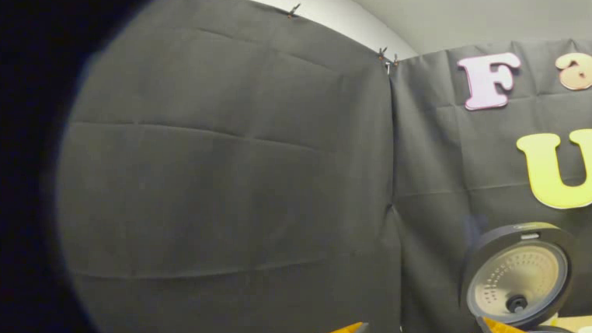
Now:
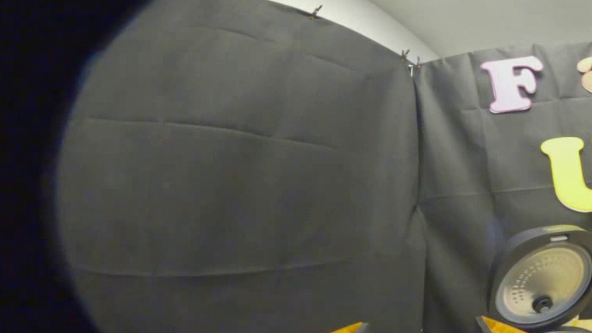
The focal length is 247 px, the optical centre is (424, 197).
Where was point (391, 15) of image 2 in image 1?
[373, 13]
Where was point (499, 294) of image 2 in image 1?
[470, 294]
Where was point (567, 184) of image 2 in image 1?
[543, 180]
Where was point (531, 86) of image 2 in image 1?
[508, 83]
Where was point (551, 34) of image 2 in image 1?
[534, 32]
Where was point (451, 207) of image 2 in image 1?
[426, 205]
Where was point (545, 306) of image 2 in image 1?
[519, 306]
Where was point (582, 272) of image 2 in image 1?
[556, 270]
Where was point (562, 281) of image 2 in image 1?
[535, 279]
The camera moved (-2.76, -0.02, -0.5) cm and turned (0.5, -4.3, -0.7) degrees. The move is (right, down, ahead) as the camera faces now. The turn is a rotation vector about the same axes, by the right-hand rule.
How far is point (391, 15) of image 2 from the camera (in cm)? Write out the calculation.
Same point in image 1: (373, 13)
Lens distortion: too large to triangulate
Depth ≈ 212.2 cm
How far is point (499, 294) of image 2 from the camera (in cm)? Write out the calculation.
Same point in image 1: (470, 294)
Lens distortion: too large to triangulate
Depth ≈ 42.5 cm
